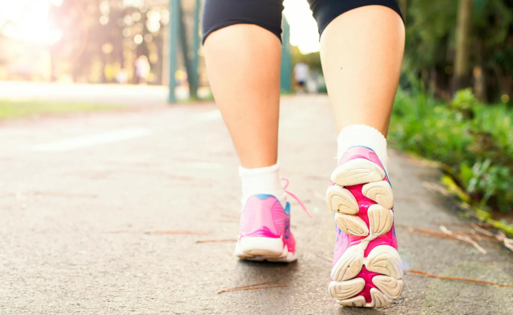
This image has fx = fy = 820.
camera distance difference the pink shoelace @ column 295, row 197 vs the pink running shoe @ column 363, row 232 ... 1.0 feet.
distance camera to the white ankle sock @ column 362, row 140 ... 3.9 feet.
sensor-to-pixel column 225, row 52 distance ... 4.4 feet.
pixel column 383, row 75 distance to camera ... 4.1 feet.
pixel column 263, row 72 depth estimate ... 4.4 feet.
